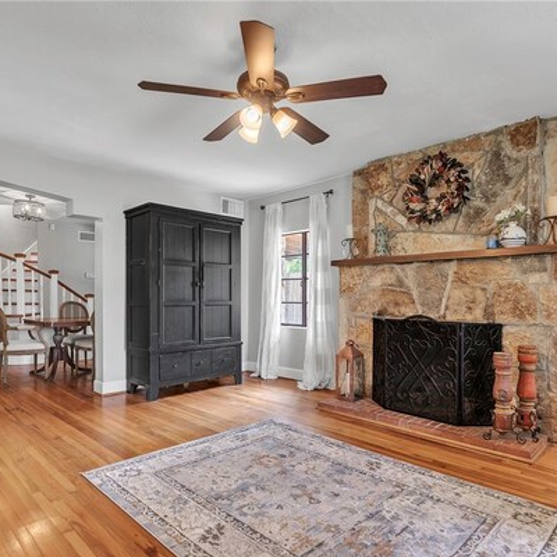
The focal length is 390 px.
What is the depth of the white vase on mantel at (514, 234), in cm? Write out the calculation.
Edge pixels: (498, 235), (527, 235)
Physical size ≈ 22.5 cm
Size in pixels = 527 − 498 = 29 px
Distance from the camera = focal length × physical size ÷ size in pixels = 390 × 22.5 ÷ 29 = 302.6 cm
